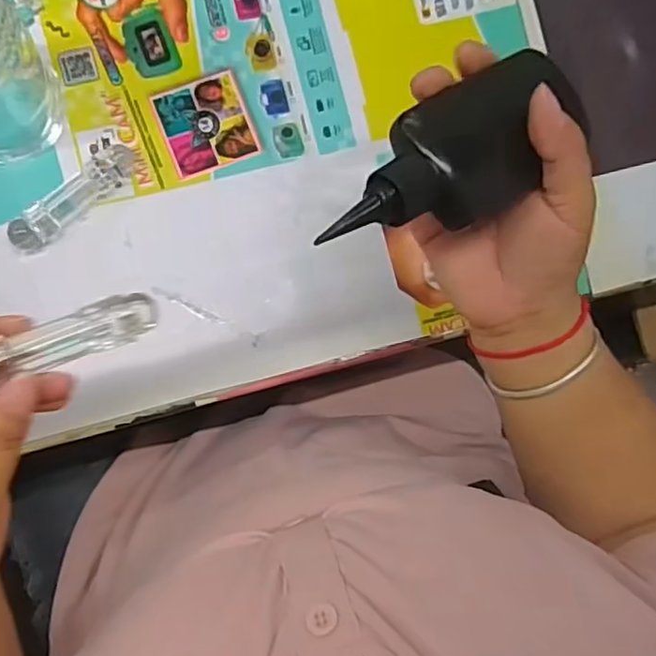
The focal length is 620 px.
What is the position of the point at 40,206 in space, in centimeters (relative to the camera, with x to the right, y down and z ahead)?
(-18.8, -7.8, 40.7)

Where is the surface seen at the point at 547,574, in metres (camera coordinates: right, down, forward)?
(0.097, 0.110, 0.273)

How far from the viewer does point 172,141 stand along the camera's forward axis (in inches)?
17.29

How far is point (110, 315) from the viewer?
0.902ft

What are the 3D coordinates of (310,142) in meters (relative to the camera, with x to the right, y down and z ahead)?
(-0.013, -0.129, 0.455)

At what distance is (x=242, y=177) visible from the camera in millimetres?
445

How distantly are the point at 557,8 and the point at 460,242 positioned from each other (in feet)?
0.857

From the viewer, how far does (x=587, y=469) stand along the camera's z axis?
352 millimetres

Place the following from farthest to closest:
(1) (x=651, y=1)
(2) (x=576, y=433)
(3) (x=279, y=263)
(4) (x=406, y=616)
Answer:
(1) (x=651, y=1) > (3) (x=279, y=263) > (2) (x=576, y=433) > (4) (x=406, y=616)

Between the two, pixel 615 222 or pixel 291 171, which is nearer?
pixel 291 171

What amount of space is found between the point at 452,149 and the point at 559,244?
2.82 inches

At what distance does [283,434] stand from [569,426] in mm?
222

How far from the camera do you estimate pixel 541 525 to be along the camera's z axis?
1.010 feet

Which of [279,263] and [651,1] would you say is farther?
[651,1]

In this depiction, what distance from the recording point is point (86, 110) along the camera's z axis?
432mm

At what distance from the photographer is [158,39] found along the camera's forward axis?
445mm

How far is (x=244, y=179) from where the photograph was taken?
44.5cm

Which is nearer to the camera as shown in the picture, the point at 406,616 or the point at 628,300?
the point at 406,616

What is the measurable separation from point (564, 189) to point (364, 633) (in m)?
0.217

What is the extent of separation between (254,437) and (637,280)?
313mm

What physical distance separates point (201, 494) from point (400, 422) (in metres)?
0.189

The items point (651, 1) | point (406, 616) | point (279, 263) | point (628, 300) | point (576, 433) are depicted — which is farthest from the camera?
point (628, 300)

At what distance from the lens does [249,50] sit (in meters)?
0.454
